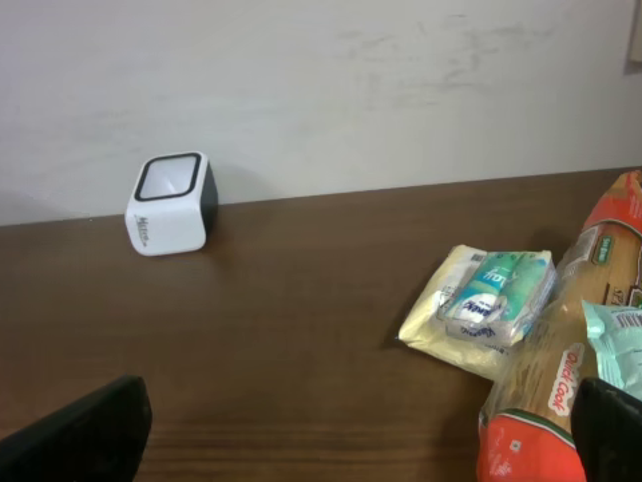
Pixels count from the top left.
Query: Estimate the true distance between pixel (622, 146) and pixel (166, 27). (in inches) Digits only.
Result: 24.4
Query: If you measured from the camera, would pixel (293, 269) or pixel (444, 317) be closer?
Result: pixel (444, 317)
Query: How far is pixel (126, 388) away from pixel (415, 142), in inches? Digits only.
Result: 21.8
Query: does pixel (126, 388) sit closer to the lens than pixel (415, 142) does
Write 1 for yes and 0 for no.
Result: 1
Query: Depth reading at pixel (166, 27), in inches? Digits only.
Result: 21.6
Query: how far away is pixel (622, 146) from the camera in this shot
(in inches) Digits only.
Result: 22.0
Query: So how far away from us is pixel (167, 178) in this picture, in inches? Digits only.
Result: 22.1
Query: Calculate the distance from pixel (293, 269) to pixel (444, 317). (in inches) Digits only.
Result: 8.6
